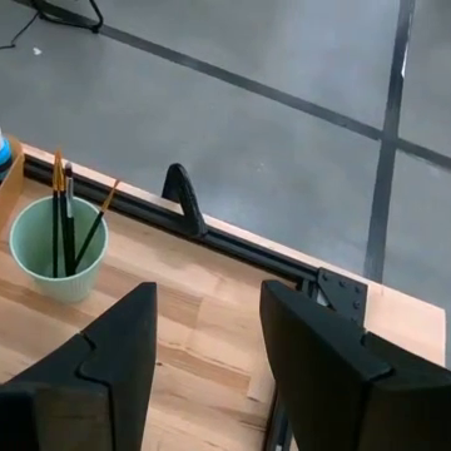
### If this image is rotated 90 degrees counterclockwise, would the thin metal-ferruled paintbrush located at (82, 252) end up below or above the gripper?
Below.

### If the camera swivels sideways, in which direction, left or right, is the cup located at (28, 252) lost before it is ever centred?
Right.

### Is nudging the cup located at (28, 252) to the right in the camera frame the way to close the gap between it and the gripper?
Yes.

